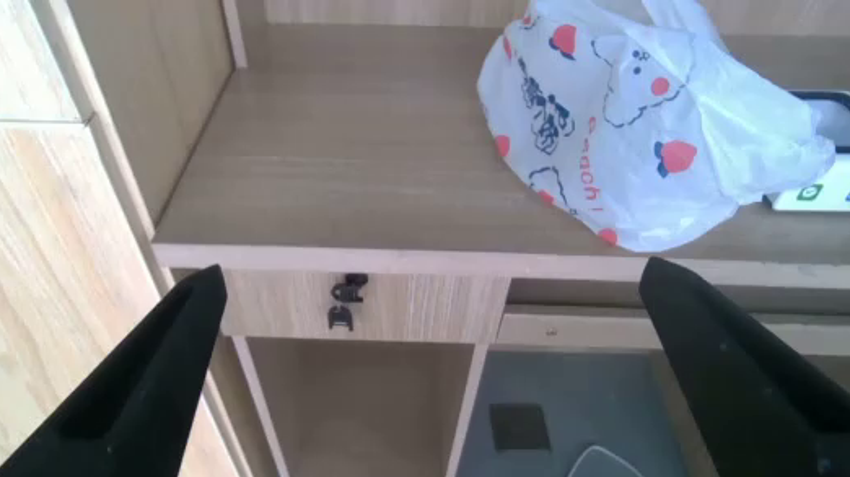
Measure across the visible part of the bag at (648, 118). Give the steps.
Actual span ~ 16.0 cm
Edges: (565, 209), (719, 41)
Apparent span = sqrt((719 - 565)**2 + (209 - 41)**2) = 228 px
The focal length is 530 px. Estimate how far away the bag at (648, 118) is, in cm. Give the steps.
Depth = focal length * actual span / apparent span = 530 * 16.0 / 228 = 37.2 cm
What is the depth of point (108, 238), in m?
0.461
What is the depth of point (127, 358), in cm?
9.6
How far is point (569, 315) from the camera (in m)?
0.536
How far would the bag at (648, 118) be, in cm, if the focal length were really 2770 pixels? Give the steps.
Depth = focal length * actual span / apparent span = 2770 * 16.0 / 228 = 194.4 cm
